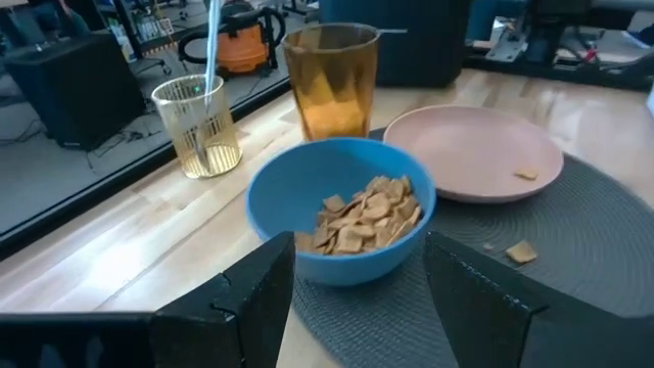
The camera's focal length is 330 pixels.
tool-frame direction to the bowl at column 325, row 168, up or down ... down
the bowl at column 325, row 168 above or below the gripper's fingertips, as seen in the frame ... above
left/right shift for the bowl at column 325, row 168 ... left: 1.6cm
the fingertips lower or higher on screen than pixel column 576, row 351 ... higher
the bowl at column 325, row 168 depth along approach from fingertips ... 22.2cm
